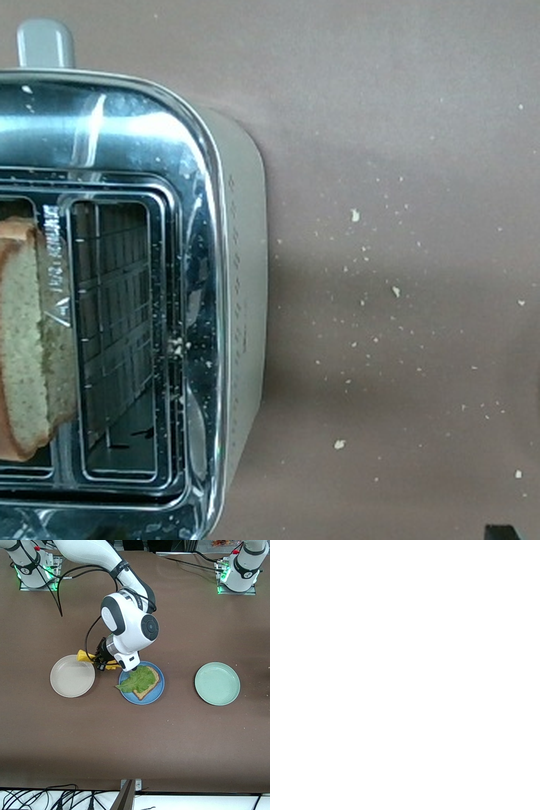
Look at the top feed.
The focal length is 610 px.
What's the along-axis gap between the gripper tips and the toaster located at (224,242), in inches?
5 inches

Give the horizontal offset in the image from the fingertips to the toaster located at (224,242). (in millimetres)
left 46 millimetres

